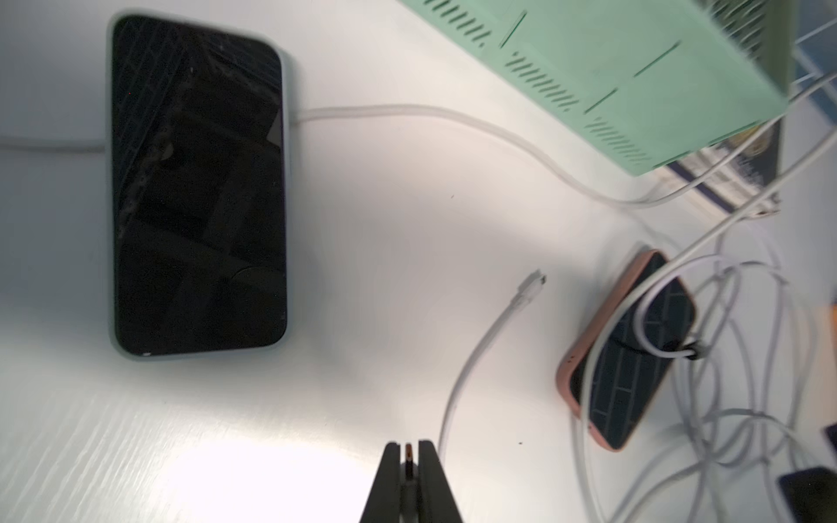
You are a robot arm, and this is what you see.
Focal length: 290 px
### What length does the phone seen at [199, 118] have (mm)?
It comes to about 141 mm.

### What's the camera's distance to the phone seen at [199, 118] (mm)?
That's 133 mm.

